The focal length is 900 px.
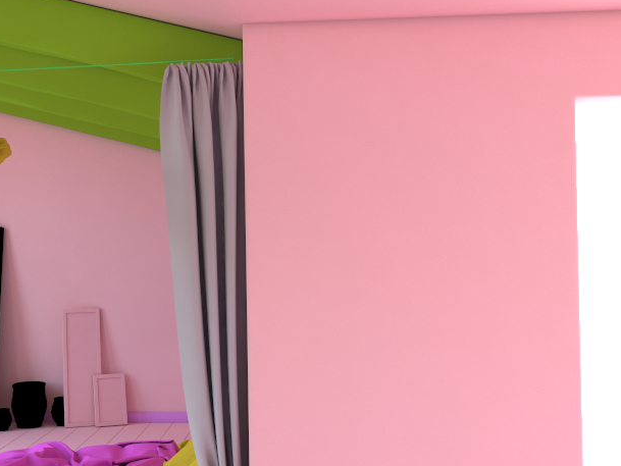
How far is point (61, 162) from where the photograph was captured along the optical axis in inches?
393

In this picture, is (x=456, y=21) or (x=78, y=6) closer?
(x=456, y=21)

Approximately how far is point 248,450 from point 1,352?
6.55 m

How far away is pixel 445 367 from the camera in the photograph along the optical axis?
3.94 meters

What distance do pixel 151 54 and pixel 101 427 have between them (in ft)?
20.7

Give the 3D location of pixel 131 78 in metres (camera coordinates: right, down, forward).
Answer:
(-1.26, -1.09, 6.29)

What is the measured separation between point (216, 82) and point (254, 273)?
2.90ft

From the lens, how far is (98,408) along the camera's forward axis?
9.70 m

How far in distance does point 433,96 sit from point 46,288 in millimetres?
7061

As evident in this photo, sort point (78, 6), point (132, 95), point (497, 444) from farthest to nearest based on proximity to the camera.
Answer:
point (132, 95) → point (78, 6) → point (497, 444)

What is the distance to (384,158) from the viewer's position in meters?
3.95

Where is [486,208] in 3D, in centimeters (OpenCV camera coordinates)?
(75, -11, 395)

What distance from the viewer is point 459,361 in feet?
12.9

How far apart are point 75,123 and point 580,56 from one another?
700cm

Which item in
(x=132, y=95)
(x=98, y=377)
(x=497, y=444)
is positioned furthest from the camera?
(x=98, y=377)

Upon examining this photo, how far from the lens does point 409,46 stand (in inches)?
156

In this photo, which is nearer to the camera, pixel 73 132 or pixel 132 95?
pixel 132 95

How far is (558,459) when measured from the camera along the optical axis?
12.9ft

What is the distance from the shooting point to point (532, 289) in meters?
3.95

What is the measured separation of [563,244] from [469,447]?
3.13 feet

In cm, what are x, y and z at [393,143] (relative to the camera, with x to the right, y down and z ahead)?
(35, -39, 396)

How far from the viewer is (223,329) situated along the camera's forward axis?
13.6 feet
